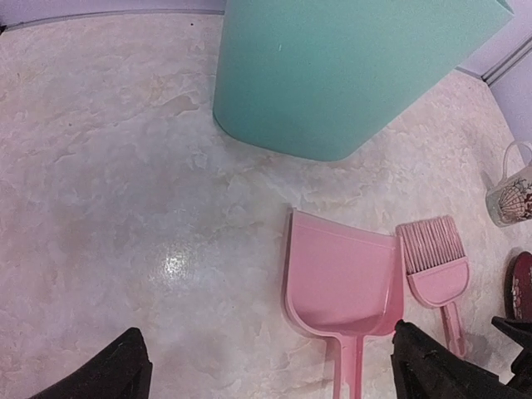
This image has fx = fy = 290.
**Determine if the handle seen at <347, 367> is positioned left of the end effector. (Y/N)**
N.

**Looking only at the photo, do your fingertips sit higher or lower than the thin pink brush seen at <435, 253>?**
Lower.

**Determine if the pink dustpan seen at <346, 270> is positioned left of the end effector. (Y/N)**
N.

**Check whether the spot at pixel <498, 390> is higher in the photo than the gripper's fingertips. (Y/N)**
N.

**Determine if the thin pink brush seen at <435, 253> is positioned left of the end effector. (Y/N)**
N.

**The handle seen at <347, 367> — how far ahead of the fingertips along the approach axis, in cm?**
8.1 cm.

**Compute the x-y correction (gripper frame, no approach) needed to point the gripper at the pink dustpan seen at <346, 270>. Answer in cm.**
Right by 8.5 cm, down by 11.5 cm.

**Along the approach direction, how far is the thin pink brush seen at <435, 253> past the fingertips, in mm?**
216 mm.

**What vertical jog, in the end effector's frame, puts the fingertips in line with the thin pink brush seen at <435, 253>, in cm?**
Down by 13.0 cm.

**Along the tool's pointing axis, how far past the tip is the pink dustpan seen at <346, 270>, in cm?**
17.6 cm.

